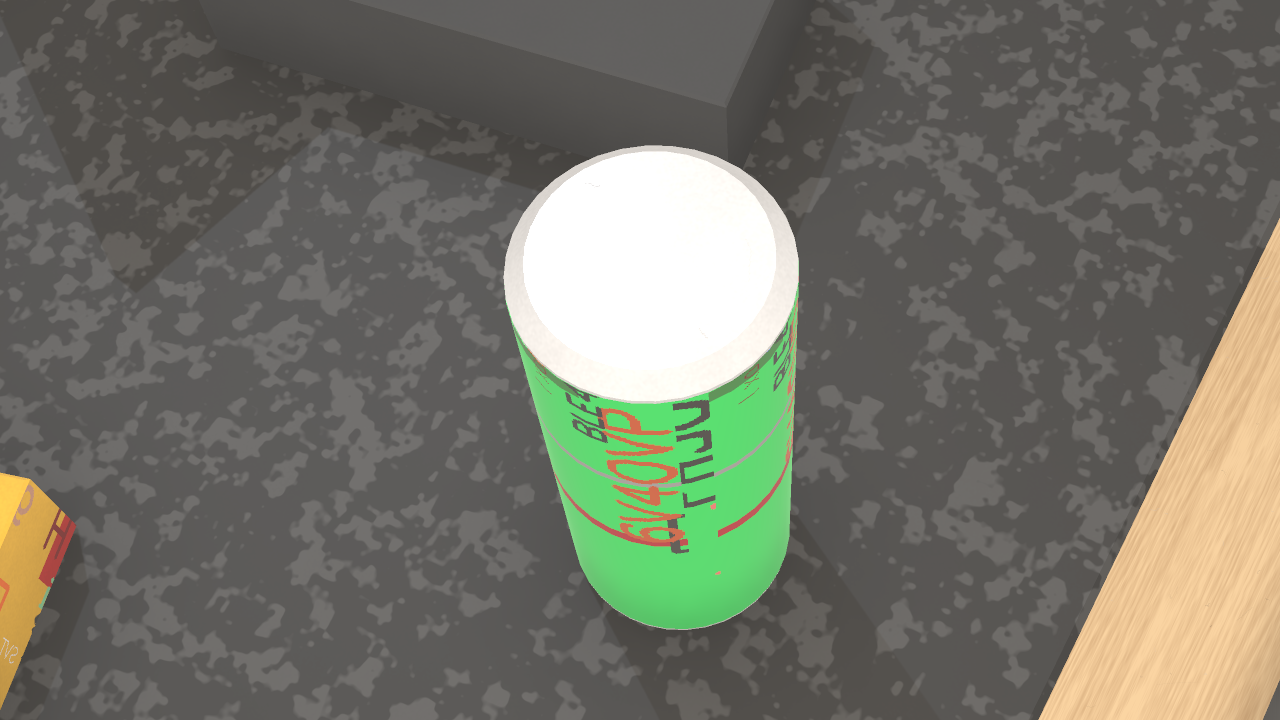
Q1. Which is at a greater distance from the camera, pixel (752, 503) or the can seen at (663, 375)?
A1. I'd go with pixel (752, 503).

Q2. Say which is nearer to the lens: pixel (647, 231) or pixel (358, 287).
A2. Should be pixel (647, 231).

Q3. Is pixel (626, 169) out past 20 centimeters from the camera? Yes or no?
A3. Yes

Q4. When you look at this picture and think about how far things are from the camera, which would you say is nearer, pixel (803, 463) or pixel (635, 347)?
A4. Pretty sure it's pixel (635, 347).

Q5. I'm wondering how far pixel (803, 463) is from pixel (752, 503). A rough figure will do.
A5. Roughly 8 centimeters.

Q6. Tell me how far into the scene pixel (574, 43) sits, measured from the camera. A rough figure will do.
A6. 43 centimeters.

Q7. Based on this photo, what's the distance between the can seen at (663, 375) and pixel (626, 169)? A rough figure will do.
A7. Looks like 4 centimeters.

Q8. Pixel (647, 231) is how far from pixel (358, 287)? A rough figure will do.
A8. About 17 centimeters apart.

